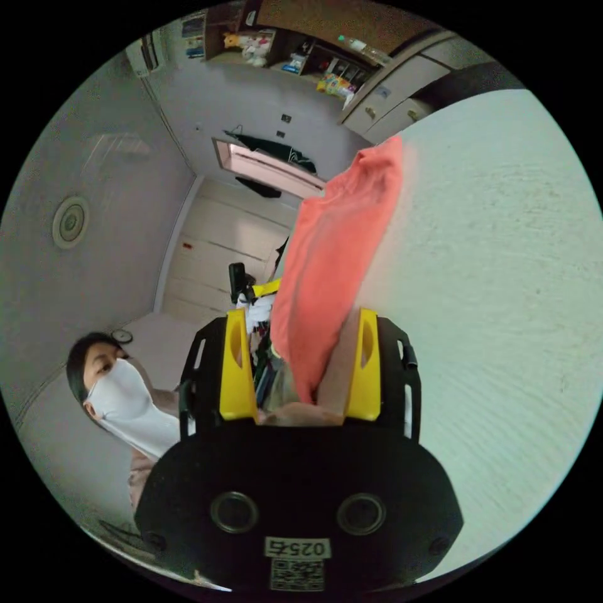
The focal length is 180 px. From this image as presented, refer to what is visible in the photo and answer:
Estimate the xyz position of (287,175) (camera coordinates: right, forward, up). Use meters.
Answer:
(-0.305, 2.776, 2.448)

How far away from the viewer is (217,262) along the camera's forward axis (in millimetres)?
3440

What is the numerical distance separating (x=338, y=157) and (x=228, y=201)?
2.58 meters

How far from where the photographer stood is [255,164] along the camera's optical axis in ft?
8.36

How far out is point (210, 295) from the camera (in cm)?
355.0

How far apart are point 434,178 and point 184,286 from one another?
13.920ft

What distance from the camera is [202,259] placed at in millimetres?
3330

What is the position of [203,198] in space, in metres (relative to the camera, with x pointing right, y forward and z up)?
(-2.149, 3.016, 2.305)

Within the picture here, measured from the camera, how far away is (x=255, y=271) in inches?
147.24

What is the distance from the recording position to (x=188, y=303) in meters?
3.44

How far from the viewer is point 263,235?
3587 mm

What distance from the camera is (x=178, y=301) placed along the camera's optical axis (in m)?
3.38

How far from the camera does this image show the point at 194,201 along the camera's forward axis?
2980mm

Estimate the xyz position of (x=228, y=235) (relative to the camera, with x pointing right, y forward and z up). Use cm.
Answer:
(-157.5, 336.7, 150.6)
